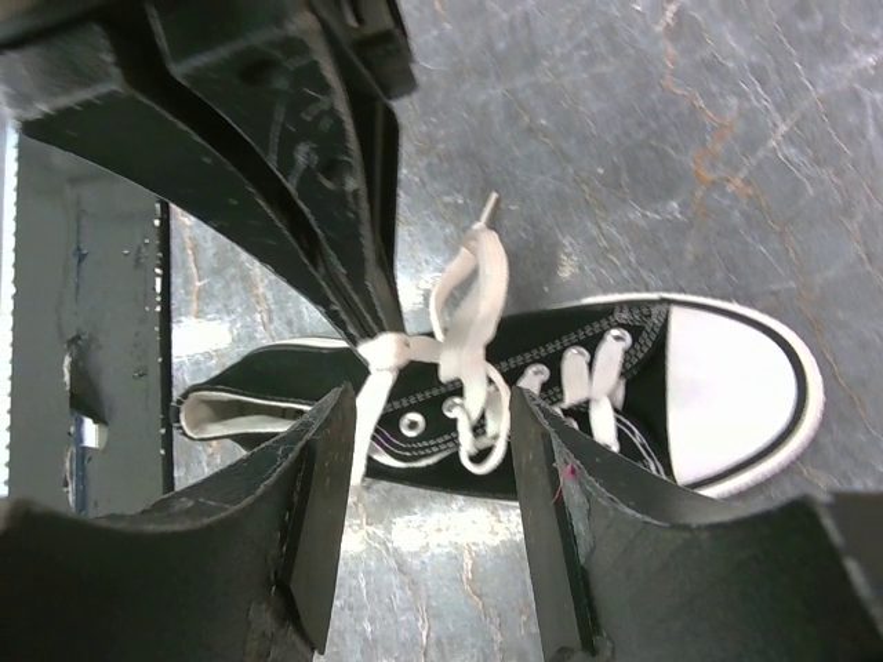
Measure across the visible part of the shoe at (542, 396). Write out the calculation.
Physical size: about 24.5 cm
Edges: (177, 401), (822, 393)
Size in the image = sqrt((822 - 177)^2 + (401 - 393)^2) = 645 px
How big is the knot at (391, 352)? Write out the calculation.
Physical size: about 1.6 cm
Edges: (359, 352), (410, 352)
Size in the image = 410 - 359 = 51 px
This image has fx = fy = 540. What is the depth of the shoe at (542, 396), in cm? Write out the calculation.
Depth = focal length * physical size / size in the image = 540 * 24.5 / 645 = 20.5 cm
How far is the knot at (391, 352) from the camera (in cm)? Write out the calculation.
Depth = focal length * physical size / size in the image = 540 * 1.6 / 51 = 16.9 cm
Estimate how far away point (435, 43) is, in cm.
29.6
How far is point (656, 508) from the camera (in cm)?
7.3
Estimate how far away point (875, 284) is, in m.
0.222
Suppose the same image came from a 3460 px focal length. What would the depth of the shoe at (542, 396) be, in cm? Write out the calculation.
Depth = focal length * physical size / size in the image = 3460 * 24.5 / 645 = 131.4 cm
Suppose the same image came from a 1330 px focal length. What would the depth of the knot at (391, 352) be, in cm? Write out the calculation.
Depth = focal length * physical size / size in the image = 1330 * 1.6 / 51 = 41.7 cm
